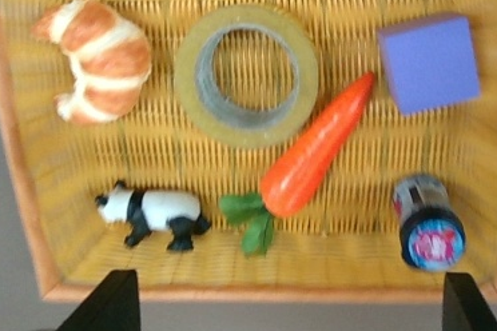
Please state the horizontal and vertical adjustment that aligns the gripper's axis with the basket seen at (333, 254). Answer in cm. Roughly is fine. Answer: 2 cm to the right, then 9 cm down
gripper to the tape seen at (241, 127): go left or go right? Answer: Left
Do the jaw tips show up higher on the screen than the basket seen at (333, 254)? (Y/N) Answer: N
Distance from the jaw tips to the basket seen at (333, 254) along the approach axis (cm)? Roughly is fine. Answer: 29 cm
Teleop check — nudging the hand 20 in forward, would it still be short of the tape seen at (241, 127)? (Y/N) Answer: N
